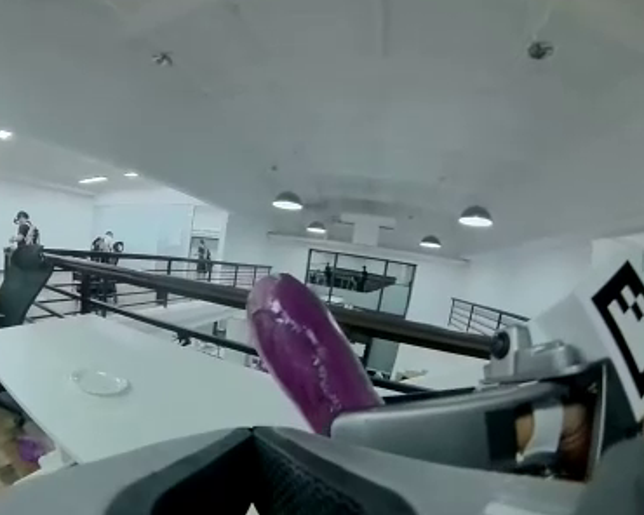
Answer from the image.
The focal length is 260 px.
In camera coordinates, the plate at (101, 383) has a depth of 0.5 m.
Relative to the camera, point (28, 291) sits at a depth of 1.0 m.
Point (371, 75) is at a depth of 2.8 m.
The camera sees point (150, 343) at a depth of 0.9 m.
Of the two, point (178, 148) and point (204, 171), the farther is point (204, 171).
